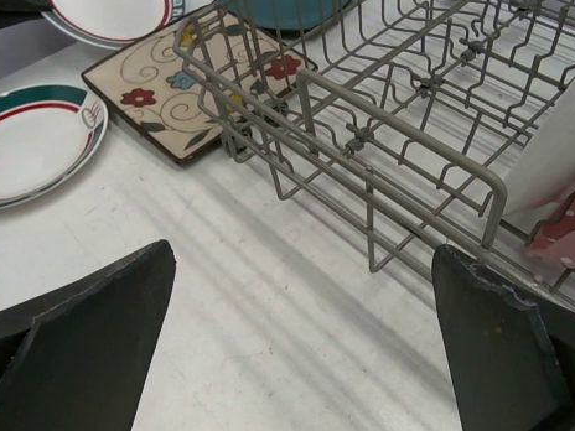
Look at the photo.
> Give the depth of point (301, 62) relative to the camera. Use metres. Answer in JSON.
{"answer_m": 0.589}
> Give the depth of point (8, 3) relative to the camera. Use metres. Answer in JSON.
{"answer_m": 0.550}
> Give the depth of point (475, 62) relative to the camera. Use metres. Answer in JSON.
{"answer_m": 0.531}
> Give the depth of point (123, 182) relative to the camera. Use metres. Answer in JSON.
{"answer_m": 0.523}
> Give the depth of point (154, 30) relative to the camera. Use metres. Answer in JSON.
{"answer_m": 0.669}
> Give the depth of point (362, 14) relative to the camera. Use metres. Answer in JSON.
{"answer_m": 0.661}
